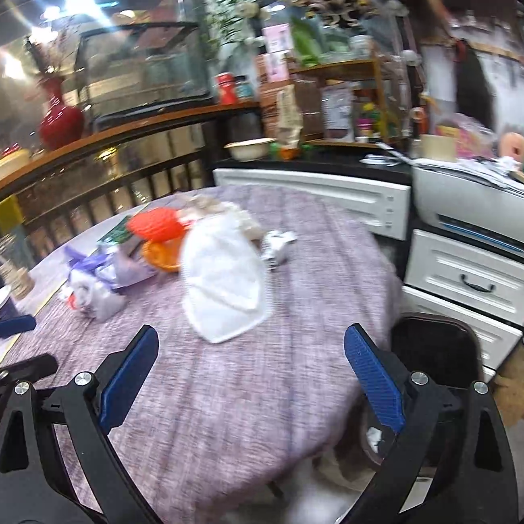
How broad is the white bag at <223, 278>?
Approx. 89 mm.
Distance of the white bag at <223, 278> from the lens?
Approx. 231 mm.
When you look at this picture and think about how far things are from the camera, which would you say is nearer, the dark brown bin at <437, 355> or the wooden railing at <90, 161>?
The dark brown bin.
